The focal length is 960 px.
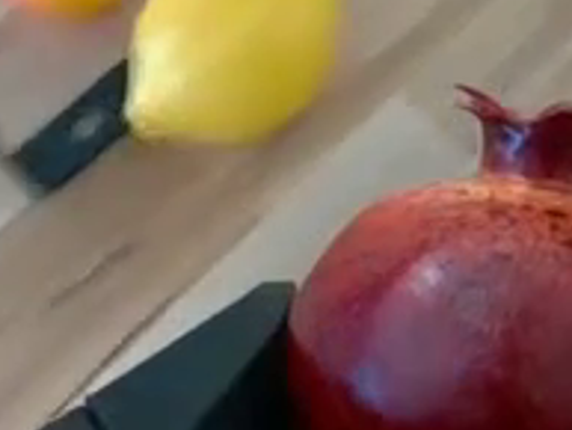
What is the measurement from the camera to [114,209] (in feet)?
0.806

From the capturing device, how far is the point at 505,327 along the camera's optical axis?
84 millimetres

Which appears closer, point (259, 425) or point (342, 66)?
point (259, 425)

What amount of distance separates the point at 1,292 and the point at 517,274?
18.0 cm

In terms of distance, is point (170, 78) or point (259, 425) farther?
point (170, 78)

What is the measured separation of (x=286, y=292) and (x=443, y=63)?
0.531 feet

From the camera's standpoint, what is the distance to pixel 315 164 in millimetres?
247

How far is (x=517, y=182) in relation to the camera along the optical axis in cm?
9.3

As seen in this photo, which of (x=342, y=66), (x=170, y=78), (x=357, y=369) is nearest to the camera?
(x=357, y=369)

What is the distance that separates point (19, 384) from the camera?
236mm

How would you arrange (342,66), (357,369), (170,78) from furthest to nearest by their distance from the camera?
(342,66) > (170,78) > (357,369)

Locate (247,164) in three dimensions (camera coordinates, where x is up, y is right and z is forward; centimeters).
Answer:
(1.3, -0.9, 24.7)

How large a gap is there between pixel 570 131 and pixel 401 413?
0.032 meters

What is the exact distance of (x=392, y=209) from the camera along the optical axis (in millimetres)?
96

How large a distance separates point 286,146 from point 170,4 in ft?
0.156

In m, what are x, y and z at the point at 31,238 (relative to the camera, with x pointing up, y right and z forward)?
(-0.005, -0.061, 0.244)

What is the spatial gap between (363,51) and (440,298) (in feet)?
0.576

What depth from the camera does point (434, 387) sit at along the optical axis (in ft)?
0.279

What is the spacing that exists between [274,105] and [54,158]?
59 mm

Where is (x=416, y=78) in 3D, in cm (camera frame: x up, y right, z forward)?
(3.6, 3.5, 25.2)

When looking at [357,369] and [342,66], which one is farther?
[342,66]

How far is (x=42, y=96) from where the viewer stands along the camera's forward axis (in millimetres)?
254

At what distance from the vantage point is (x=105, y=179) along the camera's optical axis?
0.812 ft
